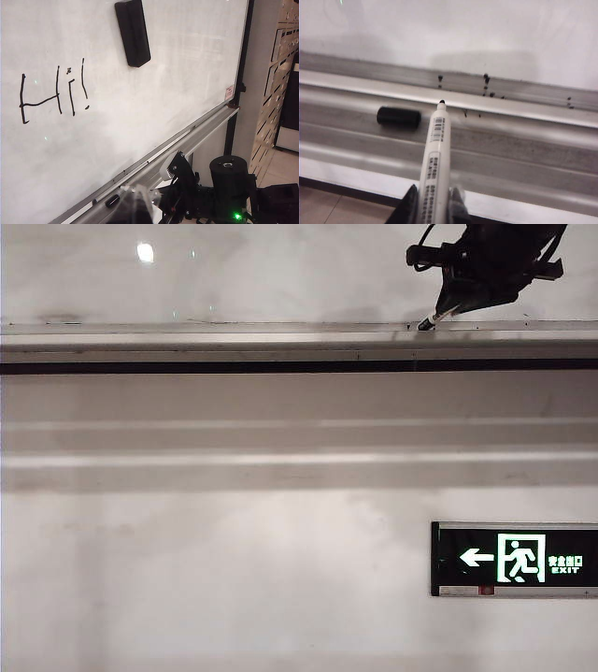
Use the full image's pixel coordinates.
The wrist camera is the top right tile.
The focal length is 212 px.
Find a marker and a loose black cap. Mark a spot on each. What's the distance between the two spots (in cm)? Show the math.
Marker: at (435, 164), depth ≈ 10.8 cm
Loose black cap: at (398, 116), depth ≈ 17.1 cm
Gap across the image ≈ 4.1 cm
Depth gap = 17.1 − 10.8 = 6.3 cm
Total distance = √(gap across the image² + depth gap²) = √(4.1² + 6.3²) = 7.5 cm
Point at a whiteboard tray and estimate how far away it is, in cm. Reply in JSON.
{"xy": [523, 154], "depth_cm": 15.2}
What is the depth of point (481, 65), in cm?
16.3
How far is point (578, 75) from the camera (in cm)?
15.4
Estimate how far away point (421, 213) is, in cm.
8.3
